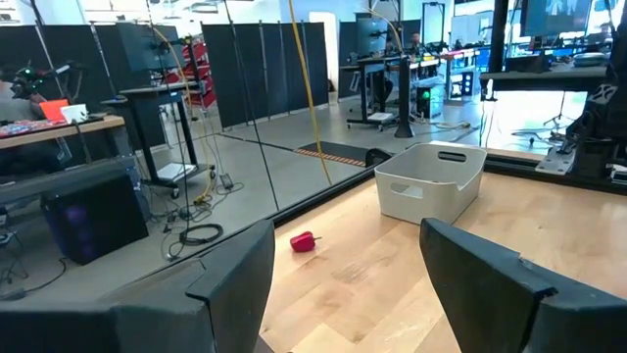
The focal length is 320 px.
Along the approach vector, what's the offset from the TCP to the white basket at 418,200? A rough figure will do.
roughly 37 centimeters
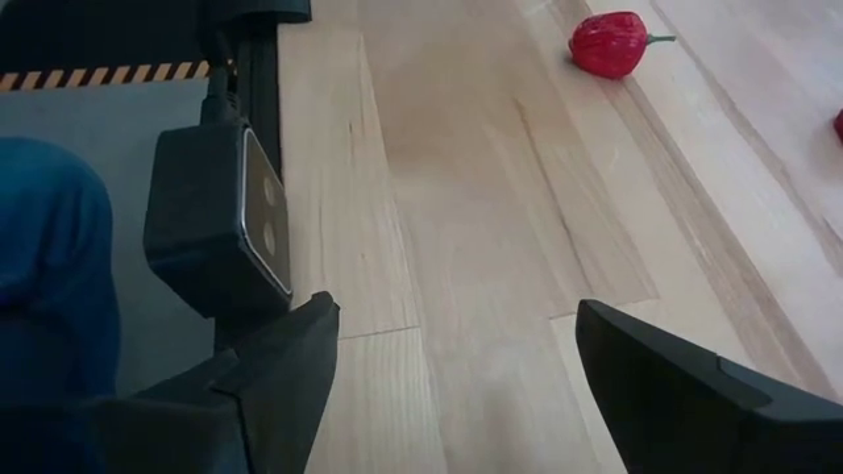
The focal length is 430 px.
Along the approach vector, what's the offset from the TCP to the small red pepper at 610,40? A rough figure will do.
roughly 14 centimeters
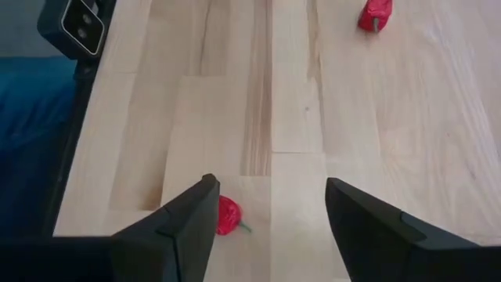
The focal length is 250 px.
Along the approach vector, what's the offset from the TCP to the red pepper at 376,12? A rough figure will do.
roughly 17 centimeters
